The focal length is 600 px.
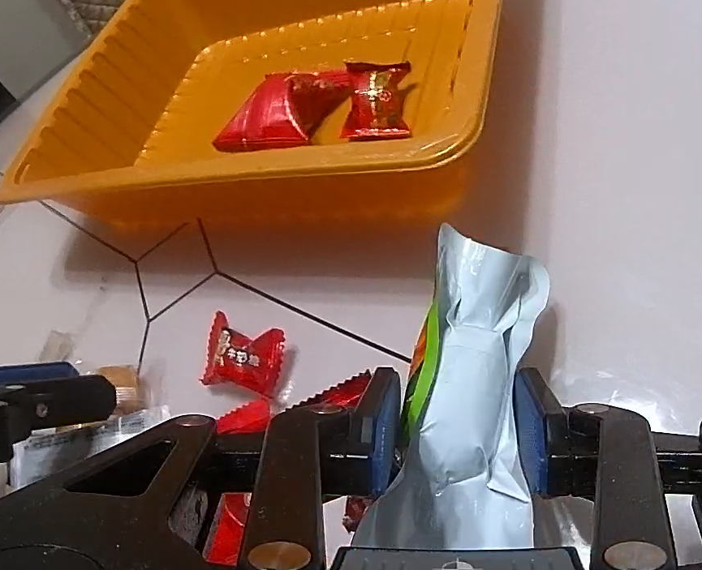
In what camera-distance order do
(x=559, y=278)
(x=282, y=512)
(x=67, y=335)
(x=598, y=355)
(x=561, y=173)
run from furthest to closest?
(x=67, y=335), (x=561, y=173), (x=559, y=278), (x=598, y=355), (x=282, y=512)

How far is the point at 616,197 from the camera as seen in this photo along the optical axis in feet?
0.72

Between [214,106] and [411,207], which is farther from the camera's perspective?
[214,106]

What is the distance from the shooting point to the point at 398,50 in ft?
1.04

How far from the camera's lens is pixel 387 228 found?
0.853 feet

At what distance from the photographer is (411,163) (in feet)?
0.59

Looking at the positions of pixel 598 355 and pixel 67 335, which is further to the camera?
pixel 67 335

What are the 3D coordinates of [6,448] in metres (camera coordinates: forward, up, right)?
(0.175, -0.056, -0.117)

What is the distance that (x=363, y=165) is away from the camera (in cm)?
18.8

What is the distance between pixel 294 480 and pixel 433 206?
0.19 m

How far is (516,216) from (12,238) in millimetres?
367

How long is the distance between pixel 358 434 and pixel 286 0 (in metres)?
0.34

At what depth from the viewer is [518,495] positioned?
116 millimetres

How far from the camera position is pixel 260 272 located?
279 mm

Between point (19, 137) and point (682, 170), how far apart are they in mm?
541

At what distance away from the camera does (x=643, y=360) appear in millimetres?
185

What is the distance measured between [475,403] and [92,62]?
33.3cm

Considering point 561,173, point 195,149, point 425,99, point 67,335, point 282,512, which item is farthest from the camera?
point 195,149

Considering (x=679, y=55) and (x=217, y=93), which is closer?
(x=679, y=55)

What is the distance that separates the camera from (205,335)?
0.28m

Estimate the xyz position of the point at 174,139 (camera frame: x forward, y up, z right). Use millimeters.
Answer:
(364, 89, -113)

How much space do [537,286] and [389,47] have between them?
0.22 meters

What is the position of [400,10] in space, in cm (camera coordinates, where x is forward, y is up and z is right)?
(33.8, 16.5, 2.6)
